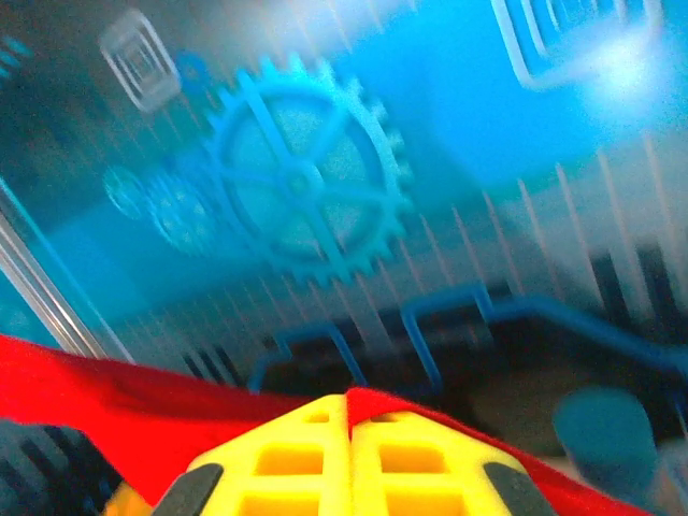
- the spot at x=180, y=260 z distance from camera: 0.664 metres.
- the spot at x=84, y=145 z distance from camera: 0.623 metres.
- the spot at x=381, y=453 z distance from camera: 0.068 metres.
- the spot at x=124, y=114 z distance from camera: 0.574 metres.
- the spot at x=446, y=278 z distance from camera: 0.516 metres.
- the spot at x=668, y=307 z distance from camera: 0.437 metres.
